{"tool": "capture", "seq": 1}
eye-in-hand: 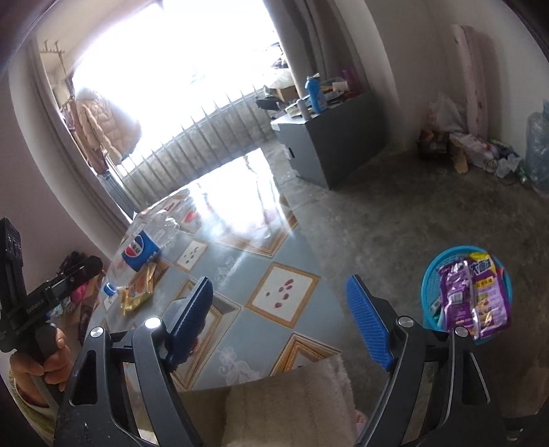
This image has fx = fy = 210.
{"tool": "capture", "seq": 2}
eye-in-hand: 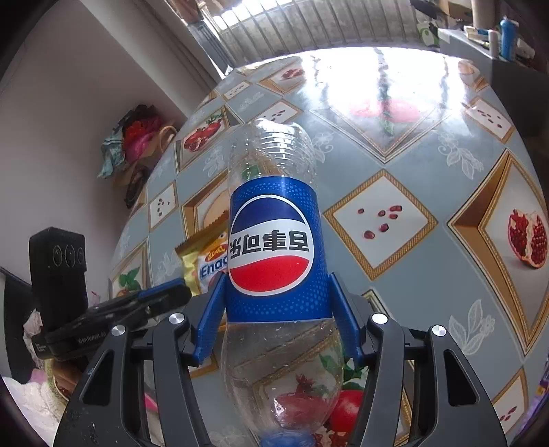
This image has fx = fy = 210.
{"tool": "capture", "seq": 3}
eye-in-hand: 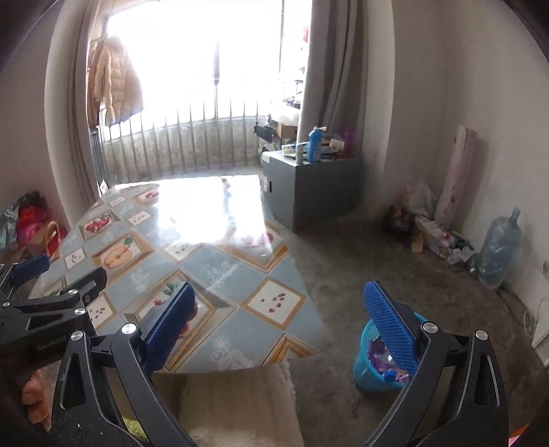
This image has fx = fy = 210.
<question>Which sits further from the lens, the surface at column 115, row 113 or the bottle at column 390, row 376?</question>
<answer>the surface at column 115, row 113</answer>
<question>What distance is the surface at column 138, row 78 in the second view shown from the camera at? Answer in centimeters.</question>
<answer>70.8 cm</answer>
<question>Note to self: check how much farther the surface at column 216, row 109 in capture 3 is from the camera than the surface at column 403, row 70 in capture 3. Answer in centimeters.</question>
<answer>110.1 cm</answer>
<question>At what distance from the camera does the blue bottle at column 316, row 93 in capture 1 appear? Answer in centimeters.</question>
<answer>84.7 cm</answer>
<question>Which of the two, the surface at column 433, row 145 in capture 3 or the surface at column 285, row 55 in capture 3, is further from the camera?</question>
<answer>the surface at column 285, row 55 in capture 3</answer>
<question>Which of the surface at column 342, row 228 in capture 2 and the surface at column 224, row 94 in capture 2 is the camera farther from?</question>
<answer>the surface at column 224, row 94 in capture 2</answer>
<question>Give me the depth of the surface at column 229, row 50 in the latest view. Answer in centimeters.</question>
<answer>165.5 cm</answer>
